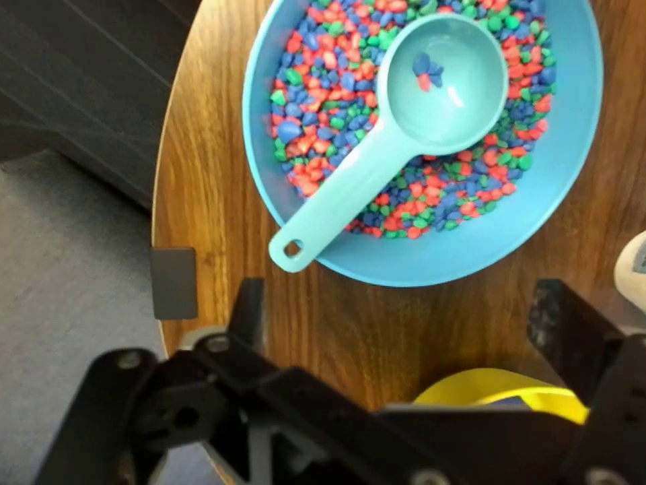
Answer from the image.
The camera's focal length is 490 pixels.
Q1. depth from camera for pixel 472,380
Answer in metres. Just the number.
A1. 0.334

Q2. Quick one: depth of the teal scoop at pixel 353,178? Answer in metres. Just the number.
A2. 0.235

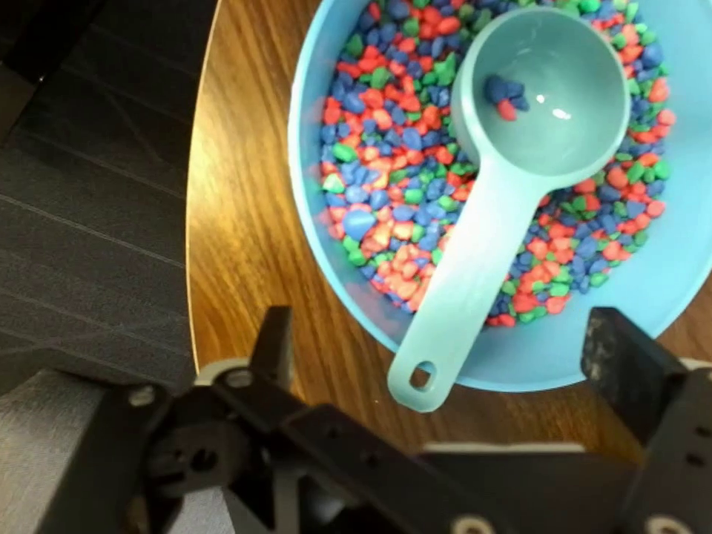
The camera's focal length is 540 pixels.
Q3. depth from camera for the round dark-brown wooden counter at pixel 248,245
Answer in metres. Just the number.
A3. 0.229

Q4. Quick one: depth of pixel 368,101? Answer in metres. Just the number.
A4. 0.200

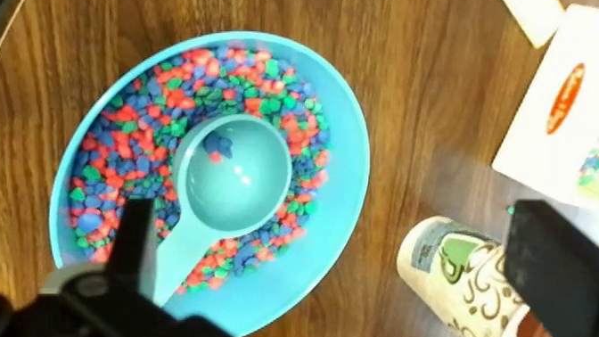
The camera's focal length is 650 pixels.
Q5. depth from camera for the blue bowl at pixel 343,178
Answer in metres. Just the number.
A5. 0.381

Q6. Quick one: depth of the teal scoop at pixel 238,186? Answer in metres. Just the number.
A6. 0.345

